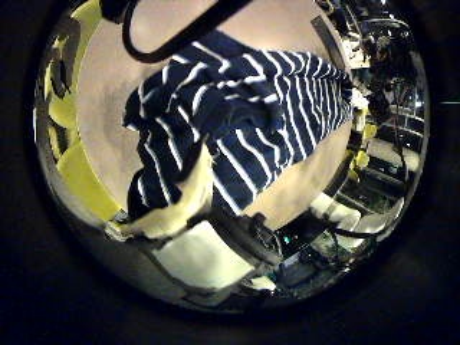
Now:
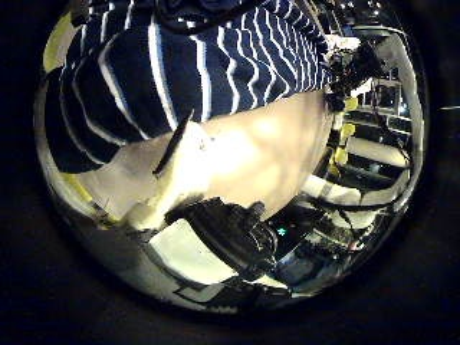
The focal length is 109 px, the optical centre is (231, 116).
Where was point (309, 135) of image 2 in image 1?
[316, 171]
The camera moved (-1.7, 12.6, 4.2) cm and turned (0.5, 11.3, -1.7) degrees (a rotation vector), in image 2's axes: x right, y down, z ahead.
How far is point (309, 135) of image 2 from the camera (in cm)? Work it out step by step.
In image 1: (316, 171)
Lens distortion: too large to triangulate
Estimated depth ≈ 26.3 cm
